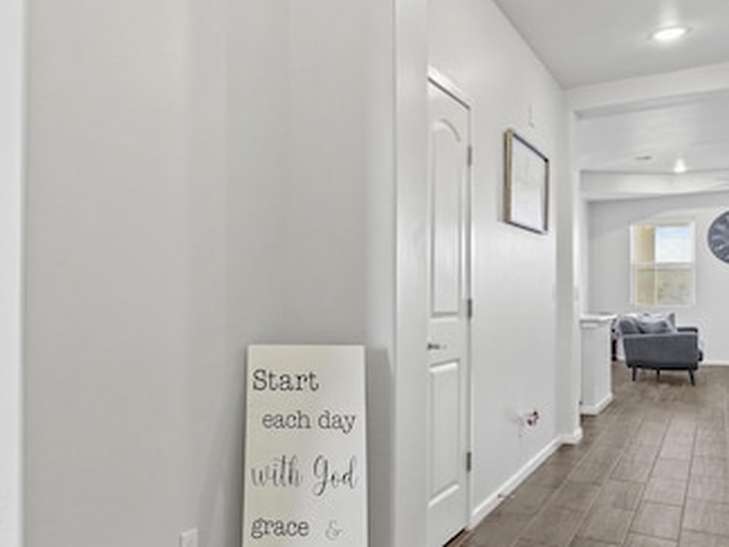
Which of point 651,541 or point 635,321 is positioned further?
point 635,321

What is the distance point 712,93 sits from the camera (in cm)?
532

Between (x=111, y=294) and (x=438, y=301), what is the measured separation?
161 cm

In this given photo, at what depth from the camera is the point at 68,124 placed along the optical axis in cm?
158

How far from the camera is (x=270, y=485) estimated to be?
6.99 feet

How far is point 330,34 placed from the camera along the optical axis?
2416 millimetres

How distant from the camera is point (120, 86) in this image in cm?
174

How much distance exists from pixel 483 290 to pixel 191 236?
1969 millimetres

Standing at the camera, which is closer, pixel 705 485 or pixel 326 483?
pixel 326 483

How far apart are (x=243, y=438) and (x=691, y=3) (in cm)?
350

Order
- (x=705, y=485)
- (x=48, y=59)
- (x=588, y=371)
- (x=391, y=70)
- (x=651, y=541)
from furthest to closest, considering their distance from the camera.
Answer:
(x=588, y=371)
(x=705, y=485)
(x=651, y=541)
(x=391, y=70)
(x=48, y=59)

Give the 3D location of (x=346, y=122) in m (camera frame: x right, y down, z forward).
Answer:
(-0.08, -0.52, 2.37)

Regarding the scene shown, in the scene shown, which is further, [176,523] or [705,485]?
[705,485]

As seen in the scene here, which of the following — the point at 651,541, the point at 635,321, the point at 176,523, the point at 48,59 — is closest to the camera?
the point at 48,59

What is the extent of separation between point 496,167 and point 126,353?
269cm

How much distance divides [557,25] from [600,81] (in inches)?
52.1

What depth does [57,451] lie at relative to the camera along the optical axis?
59.7 inches

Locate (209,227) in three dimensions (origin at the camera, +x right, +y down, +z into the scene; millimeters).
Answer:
(-487, -144, 2057)

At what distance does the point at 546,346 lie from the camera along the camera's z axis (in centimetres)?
494

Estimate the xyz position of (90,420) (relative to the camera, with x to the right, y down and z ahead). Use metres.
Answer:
(-0.70, 0.38, 1.61)

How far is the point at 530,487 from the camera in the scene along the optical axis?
13.5 feet

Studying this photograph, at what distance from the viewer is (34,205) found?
148 centimetres

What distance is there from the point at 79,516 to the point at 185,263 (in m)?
0.77
